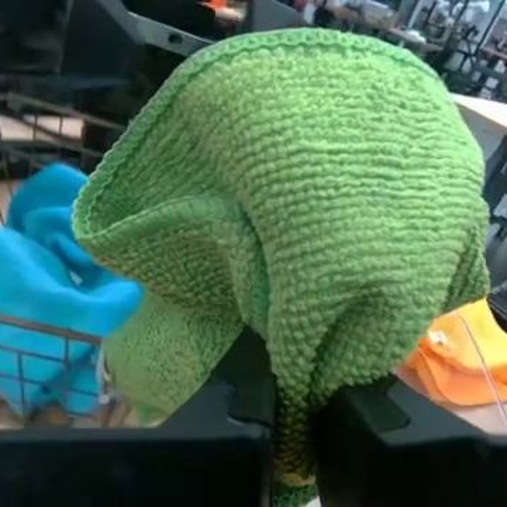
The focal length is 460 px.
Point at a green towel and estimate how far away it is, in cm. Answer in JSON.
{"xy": [279, 199], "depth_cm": 8.2}
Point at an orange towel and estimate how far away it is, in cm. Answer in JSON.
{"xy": [444, 361], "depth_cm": 46.2}
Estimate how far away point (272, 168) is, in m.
0.083
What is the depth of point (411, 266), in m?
0.081
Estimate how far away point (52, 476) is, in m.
0.036
